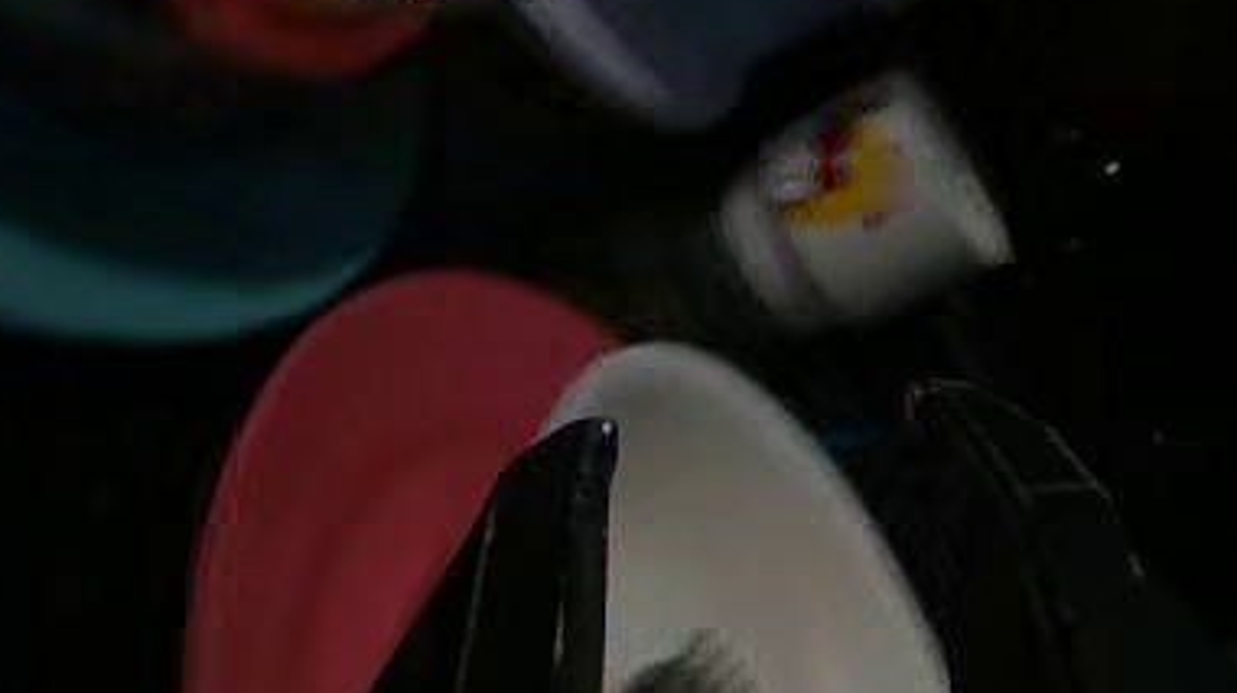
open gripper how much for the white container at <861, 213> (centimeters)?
9.4 cm

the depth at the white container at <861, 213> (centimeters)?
46.6 cm

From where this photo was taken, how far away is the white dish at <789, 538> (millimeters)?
273 mm

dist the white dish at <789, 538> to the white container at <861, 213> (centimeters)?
21.1 cm

